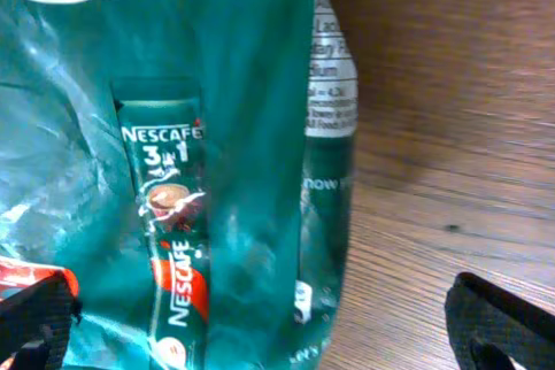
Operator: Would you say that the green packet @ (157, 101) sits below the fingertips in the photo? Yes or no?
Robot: No.
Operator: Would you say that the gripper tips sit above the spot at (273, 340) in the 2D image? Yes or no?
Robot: Yes.
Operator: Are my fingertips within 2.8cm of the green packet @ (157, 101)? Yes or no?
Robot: No.
